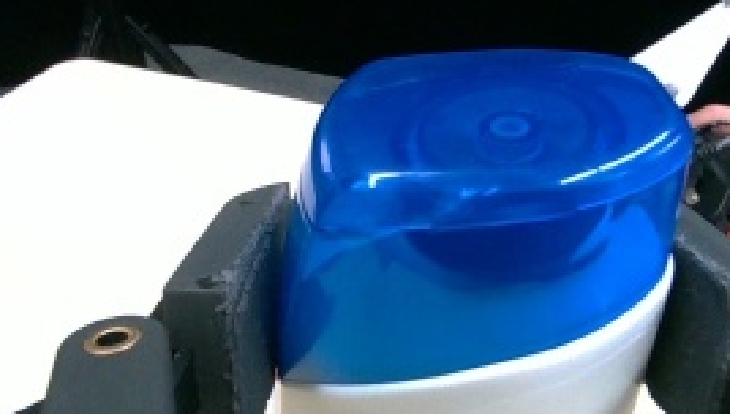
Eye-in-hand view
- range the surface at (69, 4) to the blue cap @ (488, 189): 155 cm
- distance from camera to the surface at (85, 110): 47 cm
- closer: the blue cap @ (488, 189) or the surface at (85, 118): the blue cap @ (488, 189)
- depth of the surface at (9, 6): 133 cm
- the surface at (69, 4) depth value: 138 cm
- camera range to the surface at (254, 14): 120 cm
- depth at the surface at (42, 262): 35 cm
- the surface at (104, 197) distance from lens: 39 cm
